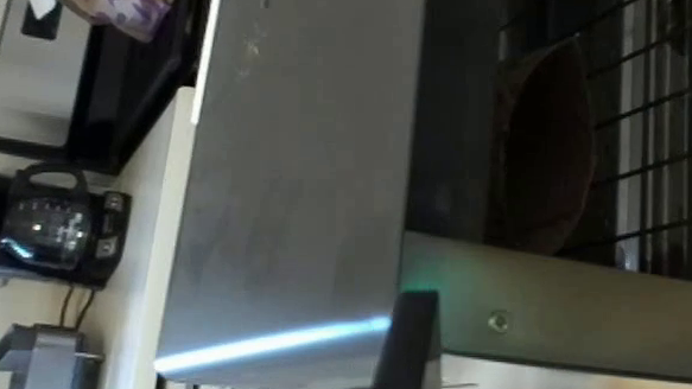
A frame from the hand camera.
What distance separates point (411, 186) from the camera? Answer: ~0.208 meters
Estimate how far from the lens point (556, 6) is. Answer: ~0.437 meters
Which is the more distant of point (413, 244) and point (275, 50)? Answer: point (275, 50)
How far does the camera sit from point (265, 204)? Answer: ~0.297 meters
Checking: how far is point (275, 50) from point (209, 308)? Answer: ~0.097 meters
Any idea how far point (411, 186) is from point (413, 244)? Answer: ~0.014 meters
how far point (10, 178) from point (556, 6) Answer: ~1.586 meters
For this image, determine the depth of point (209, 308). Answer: ~0.326 meters
